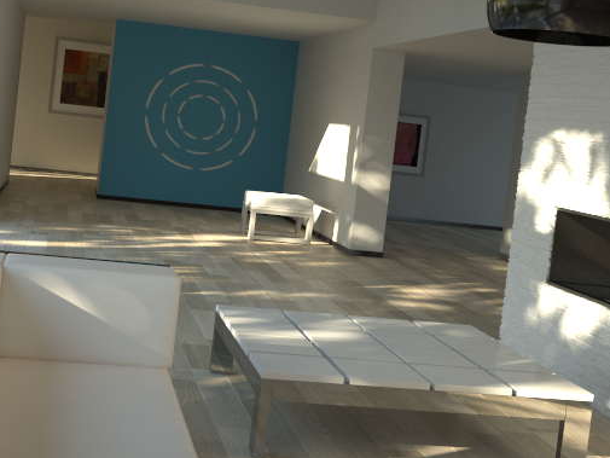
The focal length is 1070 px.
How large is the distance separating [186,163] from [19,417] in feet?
34.9

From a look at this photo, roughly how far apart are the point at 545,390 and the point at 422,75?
9.87 m

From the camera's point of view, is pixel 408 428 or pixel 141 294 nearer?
pixel 141 294

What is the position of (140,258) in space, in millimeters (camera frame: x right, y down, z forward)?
(-1276, 224, 8290)

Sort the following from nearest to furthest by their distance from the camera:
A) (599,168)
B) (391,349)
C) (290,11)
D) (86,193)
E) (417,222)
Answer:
1. (391,349)
2. (599,168)
3. (290,11)
4. (86,193)
5. (417,222)

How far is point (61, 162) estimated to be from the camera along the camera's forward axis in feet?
54.3

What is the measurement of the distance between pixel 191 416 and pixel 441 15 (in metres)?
4.86

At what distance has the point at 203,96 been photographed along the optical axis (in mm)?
13089

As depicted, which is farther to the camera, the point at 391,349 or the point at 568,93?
the point at 568,93

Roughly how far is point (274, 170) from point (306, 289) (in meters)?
5.82

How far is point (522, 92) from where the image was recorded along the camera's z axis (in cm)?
1129

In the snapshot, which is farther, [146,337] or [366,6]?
[366,6]

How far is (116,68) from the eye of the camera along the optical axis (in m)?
12.8

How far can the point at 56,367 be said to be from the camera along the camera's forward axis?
3133 mm

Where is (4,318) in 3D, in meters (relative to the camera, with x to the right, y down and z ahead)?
(-0.89, 0.27, 3.16)

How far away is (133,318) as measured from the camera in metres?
3.24

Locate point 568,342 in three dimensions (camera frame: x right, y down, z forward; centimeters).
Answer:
(129, 55, 540)

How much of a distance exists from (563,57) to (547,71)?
179 mm

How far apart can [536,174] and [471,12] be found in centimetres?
203

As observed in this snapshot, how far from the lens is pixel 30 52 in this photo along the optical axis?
53.4 feet

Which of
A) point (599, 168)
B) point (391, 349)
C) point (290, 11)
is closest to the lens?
point (391, 349)

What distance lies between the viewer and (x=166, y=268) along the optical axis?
3.41 meters

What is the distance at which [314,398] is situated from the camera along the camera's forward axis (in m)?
3.75
